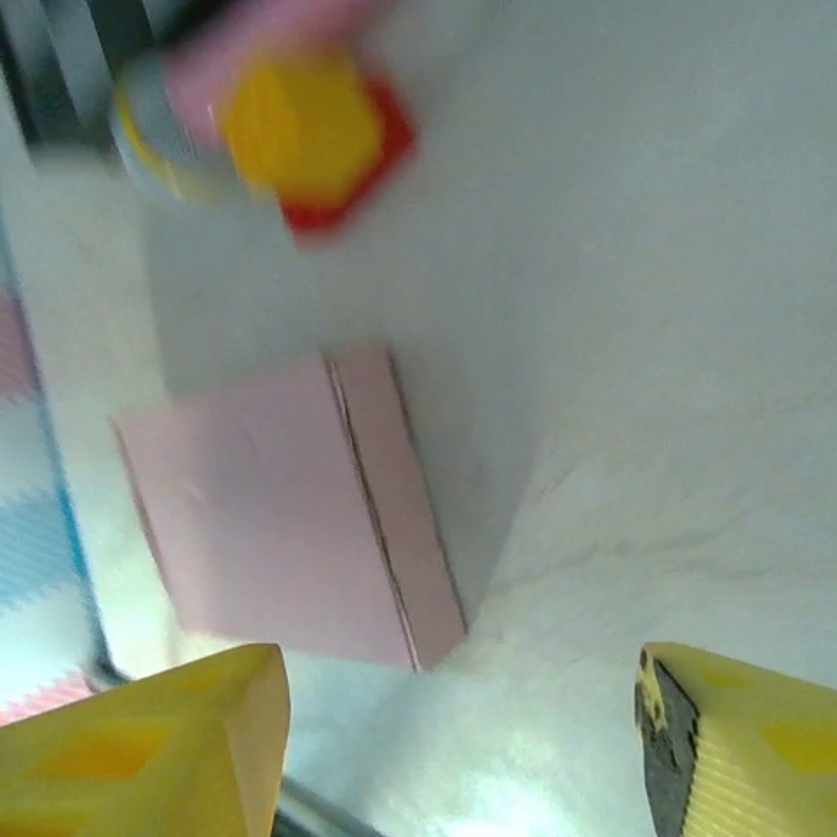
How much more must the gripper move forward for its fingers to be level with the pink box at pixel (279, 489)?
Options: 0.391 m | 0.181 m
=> 0.181 m
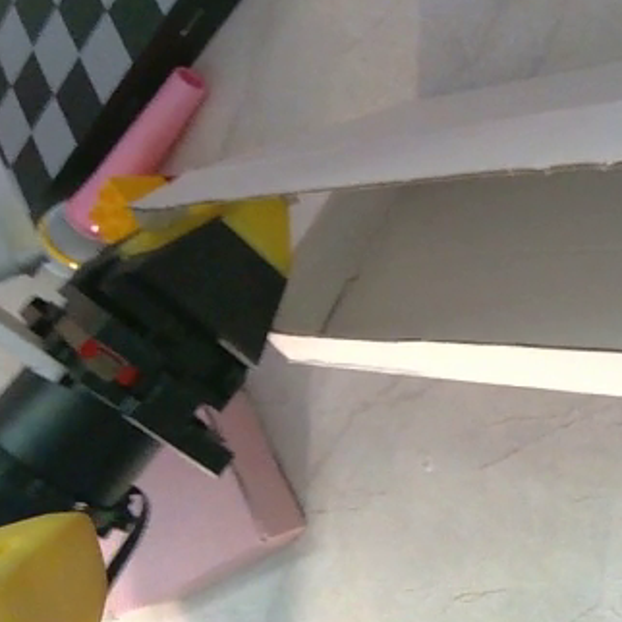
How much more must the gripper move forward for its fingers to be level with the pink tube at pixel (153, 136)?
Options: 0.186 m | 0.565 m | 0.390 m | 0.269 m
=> 0.390 m
